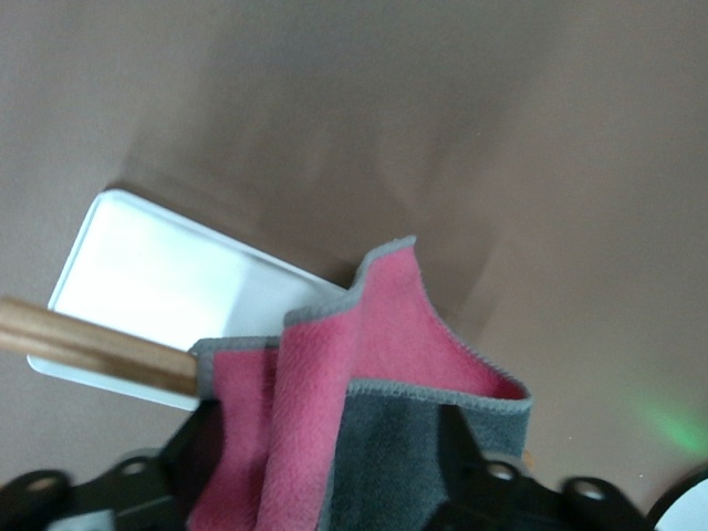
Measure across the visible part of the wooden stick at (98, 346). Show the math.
Physical size: about 1.4 cm
Edge pixels: (92, 370), (104, 327)
Apparent size = sqrt((104 - 92)^2 + (370 - 327)^2) = 45 px
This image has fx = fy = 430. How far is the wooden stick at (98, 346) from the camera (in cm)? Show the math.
Depth = focal length * physical size / apparent size = 430 * 1.4 / 45 = 13.4 cm
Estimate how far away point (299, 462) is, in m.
0.13
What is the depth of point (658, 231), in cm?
33.0
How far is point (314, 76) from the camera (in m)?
0.22
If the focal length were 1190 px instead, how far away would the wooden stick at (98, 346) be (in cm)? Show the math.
Depth = focal length * physical size / apparent size = 1190 * 1.4 / 45 = 37.0 cm
